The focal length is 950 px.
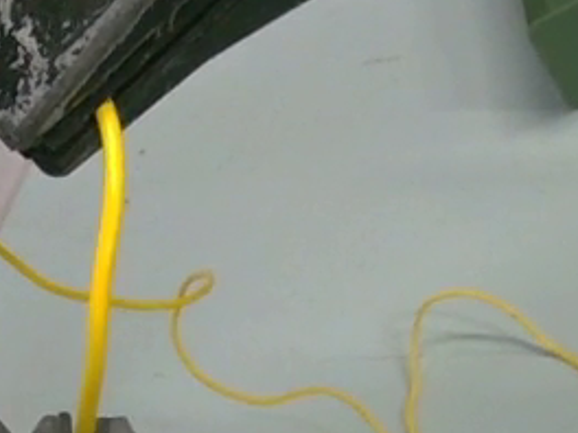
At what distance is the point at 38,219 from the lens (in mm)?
736

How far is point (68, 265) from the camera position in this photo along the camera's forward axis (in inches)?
26.86

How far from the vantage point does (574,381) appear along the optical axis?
444mm

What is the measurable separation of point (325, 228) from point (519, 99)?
0.406 ft

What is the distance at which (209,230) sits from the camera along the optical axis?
620 mm

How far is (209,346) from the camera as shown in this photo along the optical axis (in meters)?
0.565

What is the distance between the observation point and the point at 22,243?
72.8cm

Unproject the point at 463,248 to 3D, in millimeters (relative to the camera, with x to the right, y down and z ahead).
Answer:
(86, 18, 512)

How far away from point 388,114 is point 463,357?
17.6cm

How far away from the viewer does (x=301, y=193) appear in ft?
1.957

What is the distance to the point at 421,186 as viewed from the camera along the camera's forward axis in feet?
1.805

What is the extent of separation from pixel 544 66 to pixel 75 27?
1.499 ft

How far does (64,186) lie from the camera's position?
73.7 cm

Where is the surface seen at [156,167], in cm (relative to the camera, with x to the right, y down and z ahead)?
(-9.8, -3.5, 68.7)

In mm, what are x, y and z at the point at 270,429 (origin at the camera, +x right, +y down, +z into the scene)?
(-11, 115, 509)

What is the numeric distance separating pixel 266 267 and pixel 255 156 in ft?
0.310

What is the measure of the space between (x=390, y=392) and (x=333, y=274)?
3.43 inches

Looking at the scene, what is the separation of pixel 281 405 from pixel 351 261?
9.1 cm
